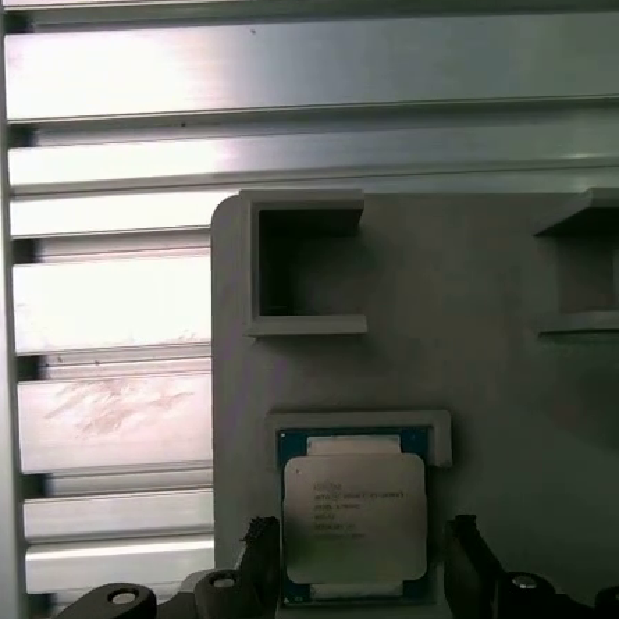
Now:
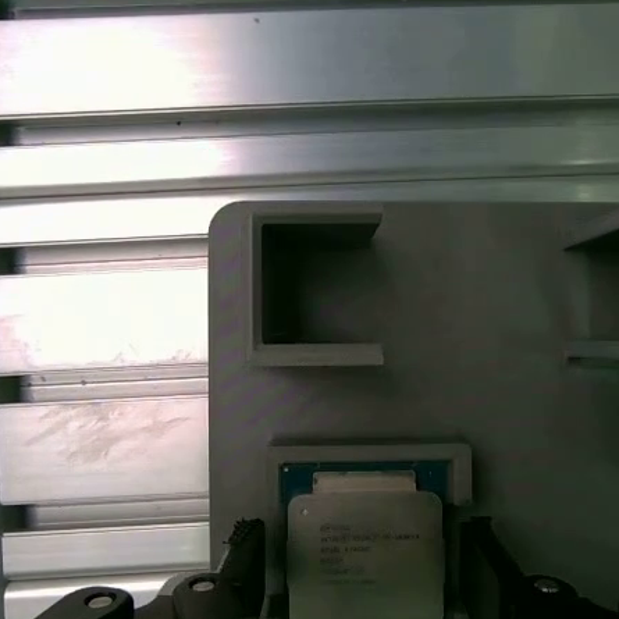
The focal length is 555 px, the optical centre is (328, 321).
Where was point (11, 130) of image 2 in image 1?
[31, 132]
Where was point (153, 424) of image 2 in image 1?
[161, 399]
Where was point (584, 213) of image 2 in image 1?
[553, 202]
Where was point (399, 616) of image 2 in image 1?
[387, 568]
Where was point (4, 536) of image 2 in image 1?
[26, 502]
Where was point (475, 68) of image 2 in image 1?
[452, 73]
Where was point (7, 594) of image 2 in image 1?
[28, 556]
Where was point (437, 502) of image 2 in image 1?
[420, 463]
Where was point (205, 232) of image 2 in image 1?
[208, 224]
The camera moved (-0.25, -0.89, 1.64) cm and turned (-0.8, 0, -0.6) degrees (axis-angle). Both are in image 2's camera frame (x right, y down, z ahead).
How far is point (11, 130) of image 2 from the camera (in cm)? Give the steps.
Match in image 1: (31, 132)
Lens distortion: small
Without the rotation = (31, 132) rotated by (0.8, 0, 0.6) degrees = (32, 120)
Shift in x = 32 - 11 = 21 px
Pixels from centre = 32 - 328 = -296 px
Depth = (focal length · move right - pixels from centre · move ahead) / shift = (555 · (-0.25) - (-296) · 1.64) / 21 = (-138.75 - (-485.44)) / 21 = 346.69 / 21 = 16.5 cm
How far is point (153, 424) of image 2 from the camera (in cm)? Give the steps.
Match in image 1: (161, 399)
Lens distortion: small
Without the rotation = (161, 399) rotated by (0.8, 0, 0.6) degrees = (161, 389)
Shift in y = 389 - 424 = -35 px
Pixels from centre = 389 - 321 = 68 px
Depth = (focal length · move down - pixels from centre · move ahead) / shift = (555 · (-0.89) - 68 · 1.64) / (-35) = (-493.95 - 111.52) / (-35) = -605.47 / (-35) = 17.3 cm
